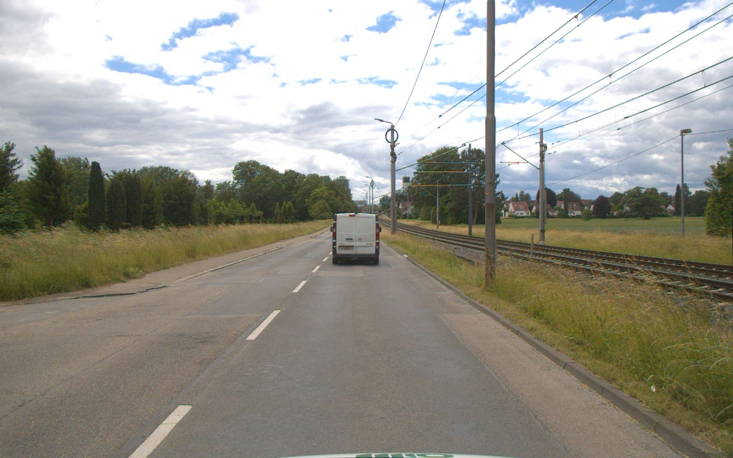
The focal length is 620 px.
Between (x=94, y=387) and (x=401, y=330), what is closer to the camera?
(x=94, y=387)

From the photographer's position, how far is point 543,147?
47121 mm

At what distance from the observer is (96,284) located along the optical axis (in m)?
16.3

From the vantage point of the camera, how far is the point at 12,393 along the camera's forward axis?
19.2ft

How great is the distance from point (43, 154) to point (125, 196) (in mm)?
9004

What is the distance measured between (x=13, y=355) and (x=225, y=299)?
224 inches

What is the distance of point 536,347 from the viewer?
25.8ft

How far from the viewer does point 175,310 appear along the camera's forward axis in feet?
38.8

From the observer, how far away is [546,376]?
6.35 meters

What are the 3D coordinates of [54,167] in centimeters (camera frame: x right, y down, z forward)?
(-1575, -272, 3051)

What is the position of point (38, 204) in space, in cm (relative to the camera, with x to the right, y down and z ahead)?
(-1646, -98, 3039)

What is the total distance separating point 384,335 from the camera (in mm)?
8667

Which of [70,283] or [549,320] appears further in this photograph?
[70,283]

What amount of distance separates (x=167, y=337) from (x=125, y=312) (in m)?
3.65

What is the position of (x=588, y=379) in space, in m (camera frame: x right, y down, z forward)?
(2.15, 1.46, 6.15)

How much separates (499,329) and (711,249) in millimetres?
20620

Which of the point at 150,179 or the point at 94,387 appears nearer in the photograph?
the point at 94,387

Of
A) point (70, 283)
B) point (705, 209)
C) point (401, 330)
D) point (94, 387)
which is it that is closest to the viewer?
point (94, 387)

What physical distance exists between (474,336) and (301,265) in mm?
15949

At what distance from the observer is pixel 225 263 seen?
83.2 ft

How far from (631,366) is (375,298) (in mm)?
7157

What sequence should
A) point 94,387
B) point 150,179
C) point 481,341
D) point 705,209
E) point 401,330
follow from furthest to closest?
point 150,179, point 705,209, point 401,330, point 481,341, point 94,387

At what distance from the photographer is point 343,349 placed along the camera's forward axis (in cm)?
775
